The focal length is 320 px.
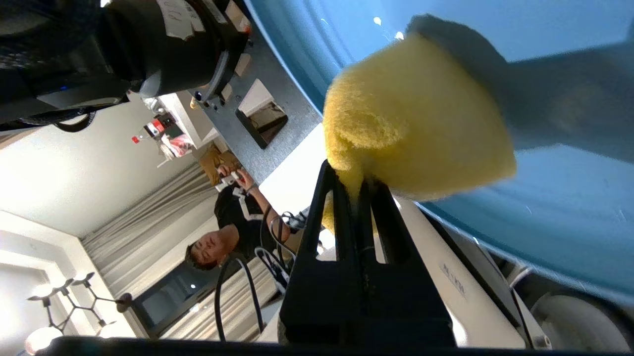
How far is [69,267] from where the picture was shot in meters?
3.306

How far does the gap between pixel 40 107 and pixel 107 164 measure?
11.784ft

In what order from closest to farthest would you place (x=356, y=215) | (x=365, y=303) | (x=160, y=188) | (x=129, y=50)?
(x=365, y=303) → (x=356, y=215) → (x=129, y=50) → (x=160, y=188)

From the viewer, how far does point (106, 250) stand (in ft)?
11.691

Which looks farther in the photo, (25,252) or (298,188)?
(25,252)

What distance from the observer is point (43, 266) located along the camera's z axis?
310.0 cm

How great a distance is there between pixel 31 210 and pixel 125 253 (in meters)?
0.946

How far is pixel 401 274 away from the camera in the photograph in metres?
0.079

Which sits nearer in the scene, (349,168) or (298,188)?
(349,168)

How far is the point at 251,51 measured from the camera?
0.297 metres

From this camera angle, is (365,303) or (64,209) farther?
(64,209)

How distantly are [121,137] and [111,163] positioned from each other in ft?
1.102

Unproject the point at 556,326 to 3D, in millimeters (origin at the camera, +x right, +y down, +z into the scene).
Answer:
(695, 434, 917)

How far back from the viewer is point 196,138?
4.785 feet

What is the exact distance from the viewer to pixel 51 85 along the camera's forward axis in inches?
8.26

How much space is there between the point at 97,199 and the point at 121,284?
3.161 feet

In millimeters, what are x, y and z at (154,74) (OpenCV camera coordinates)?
(-133, -84, 259)

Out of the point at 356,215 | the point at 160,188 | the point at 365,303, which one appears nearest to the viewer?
the point at 365,303

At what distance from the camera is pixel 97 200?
3446 millimetres

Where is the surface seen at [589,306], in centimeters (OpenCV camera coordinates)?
(71.4, 34.0, 82.7)

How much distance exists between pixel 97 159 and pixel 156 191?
2.503 ft

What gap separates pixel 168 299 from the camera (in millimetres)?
3439

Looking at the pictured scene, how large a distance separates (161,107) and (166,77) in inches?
53.31
